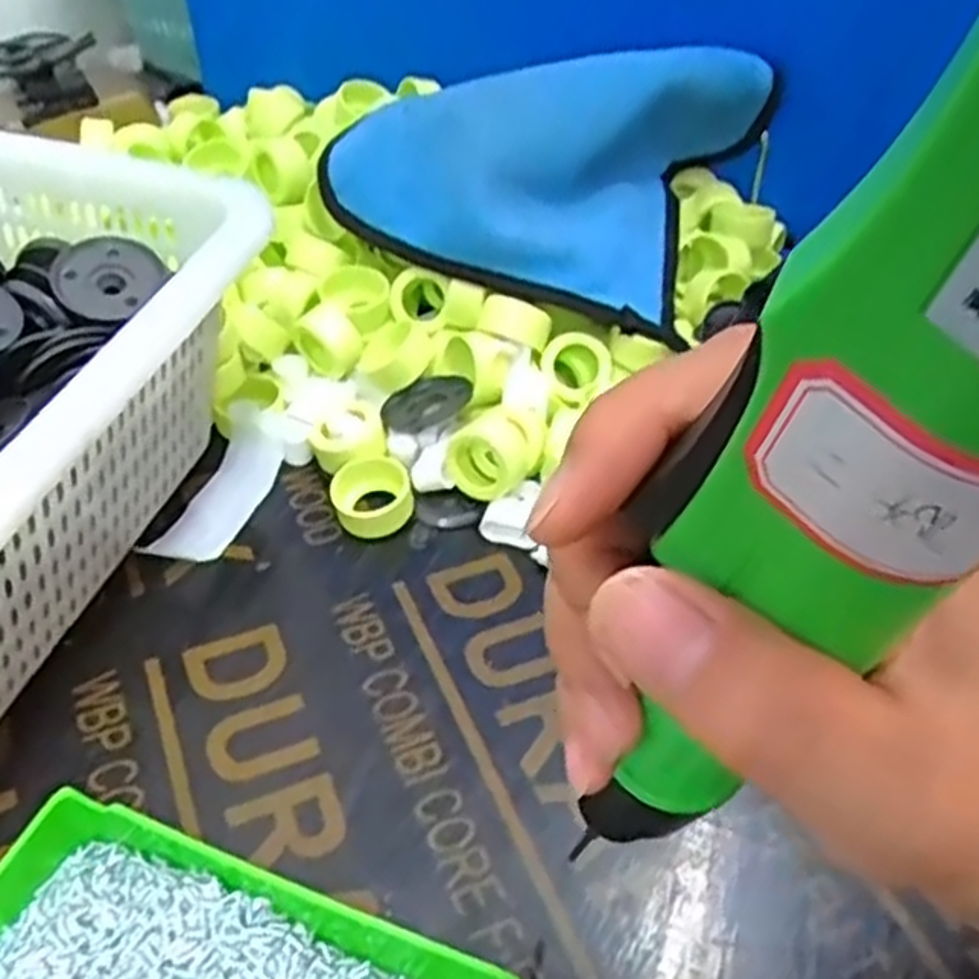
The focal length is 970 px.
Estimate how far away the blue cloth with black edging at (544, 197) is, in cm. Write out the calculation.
Edge pixels: (333, 140), (756, 140)
Real size ≈ 21.3 cm
Apparent size = 756 - 333 = 423 px
Distance from the camera = focal length · real size / apparent size = 970 · 21.3 / 423 = 48.8 cm
